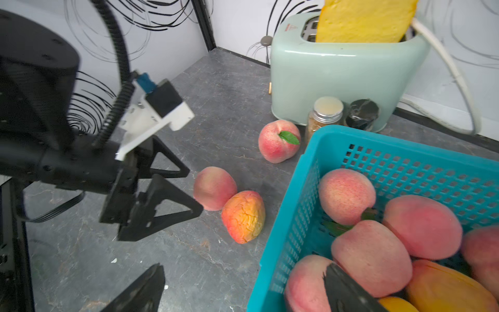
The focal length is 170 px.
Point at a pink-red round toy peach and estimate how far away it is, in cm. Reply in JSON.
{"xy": [347, 193], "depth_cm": 22.8}
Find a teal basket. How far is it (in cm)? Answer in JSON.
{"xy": [404, 167], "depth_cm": 23.1}
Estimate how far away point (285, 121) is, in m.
0.324
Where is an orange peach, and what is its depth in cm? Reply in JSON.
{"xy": [243, 212], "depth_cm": 25.2}
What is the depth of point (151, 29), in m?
0.557
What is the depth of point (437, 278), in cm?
18.6
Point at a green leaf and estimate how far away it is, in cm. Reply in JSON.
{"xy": [288, 137], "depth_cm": 30.6}
